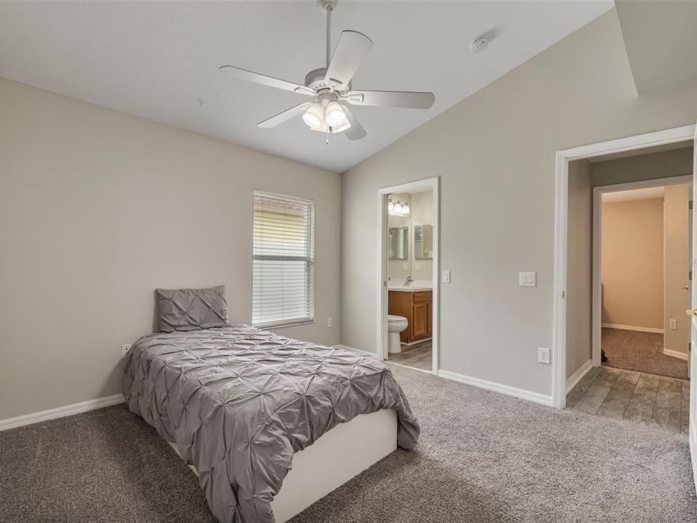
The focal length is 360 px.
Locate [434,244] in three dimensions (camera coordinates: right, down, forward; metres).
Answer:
(0.90, -0.18, 3.88)

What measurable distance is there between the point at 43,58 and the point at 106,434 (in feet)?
8.29

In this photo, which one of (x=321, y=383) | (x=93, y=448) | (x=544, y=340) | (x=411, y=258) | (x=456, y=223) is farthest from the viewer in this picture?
(x=411, y=258)

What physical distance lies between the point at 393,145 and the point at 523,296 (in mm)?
2164

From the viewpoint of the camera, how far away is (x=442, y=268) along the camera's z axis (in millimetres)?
3804

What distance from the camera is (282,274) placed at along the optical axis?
4272 mm

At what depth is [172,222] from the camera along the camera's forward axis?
10.8ft

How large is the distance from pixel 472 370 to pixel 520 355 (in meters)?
0.49

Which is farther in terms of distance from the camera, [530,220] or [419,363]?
[419,363]

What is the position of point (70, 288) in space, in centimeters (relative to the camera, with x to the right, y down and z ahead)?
(-213, 21, 273)

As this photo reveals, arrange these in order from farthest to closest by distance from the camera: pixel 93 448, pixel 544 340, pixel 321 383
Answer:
pixel 544 340, pixel 93 448, pixel 321 383

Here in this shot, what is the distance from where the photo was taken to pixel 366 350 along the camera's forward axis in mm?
4530

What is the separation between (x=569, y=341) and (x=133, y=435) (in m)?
3.76

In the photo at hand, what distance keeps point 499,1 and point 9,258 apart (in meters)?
3.76

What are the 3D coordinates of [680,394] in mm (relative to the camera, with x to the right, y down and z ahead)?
(2951, 1186, 3352)

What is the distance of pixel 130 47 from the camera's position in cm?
231

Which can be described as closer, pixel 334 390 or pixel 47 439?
pixel 334 390

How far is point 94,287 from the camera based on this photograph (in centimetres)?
284

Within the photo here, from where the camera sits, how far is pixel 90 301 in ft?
9.25

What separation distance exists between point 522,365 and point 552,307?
572 millimetres

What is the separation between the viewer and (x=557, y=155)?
3057 millimetres

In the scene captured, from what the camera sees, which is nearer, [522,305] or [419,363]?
[522,305]

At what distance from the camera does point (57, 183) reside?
105 inches
